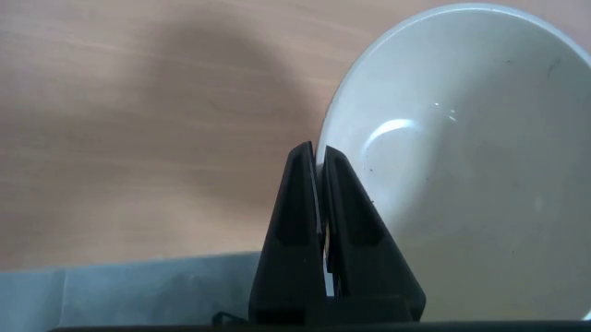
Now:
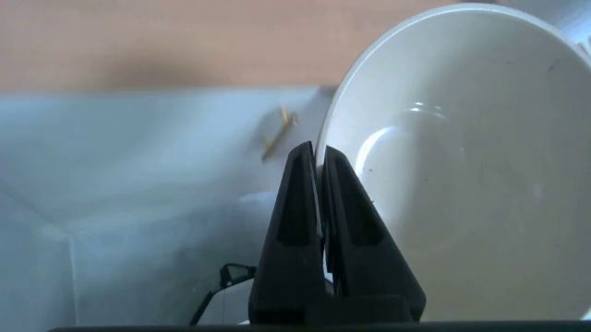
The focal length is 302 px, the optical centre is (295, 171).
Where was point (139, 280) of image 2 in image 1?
[127, 315]
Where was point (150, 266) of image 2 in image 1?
[140, 300]
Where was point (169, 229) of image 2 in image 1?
[168, 262]
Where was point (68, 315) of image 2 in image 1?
out of view
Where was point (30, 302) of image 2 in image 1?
out of view
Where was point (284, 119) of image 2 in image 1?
hidden
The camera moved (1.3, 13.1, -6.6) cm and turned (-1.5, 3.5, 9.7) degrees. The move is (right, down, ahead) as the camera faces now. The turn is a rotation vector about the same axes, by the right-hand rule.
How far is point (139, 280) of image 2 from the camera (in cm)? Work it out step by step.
In image 1: (127, 315)
Lens distortion: small
With the camera's turn undone = (127, 315) rotated by (1.5, -3.5, -9.7) degrees = (132, 338)
Shift in y = 338 - 280 = 58 px
Pixels from centre = 338 - 171 = 167 px
Depth = (focal length * move down - pixels from centre * move ahead) / shift = (302 * 13.1 - 167 * (-6.6)) / 58 = (3956.2 - (-1102.2)) / 58 = 5058.4 / 58 = 87.2 cm
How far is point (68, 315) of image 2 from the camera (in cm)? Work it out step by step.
In image 1: out of view, so can't triangulate
Estimated depth ~ 71.1 cm
